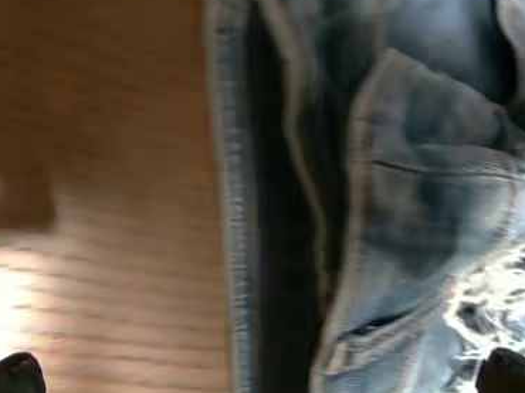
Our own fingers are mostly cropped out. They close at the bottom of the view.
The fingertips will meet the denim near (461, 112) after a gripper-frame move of eight centimetres right, three centimetres up and ten centimetres forward.
